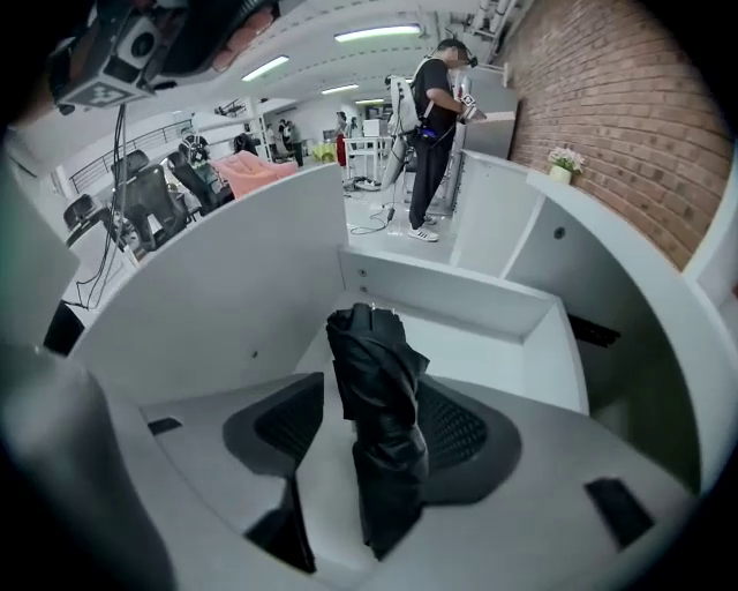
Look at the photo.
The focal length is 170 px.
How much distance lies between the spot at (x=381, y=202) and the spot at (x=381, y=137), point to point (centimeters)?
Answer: roughly 129 centimetres
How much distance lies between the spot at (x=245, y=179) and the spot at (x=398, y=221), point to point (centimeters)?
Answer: roughly 145 centimetres
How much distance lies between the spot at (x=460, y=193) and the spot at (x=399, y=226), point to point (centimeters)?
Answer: roughly 63 centimetres
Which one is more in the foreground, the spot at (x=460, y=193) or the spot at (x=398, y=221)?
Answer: the spot at (x=460, y=193)
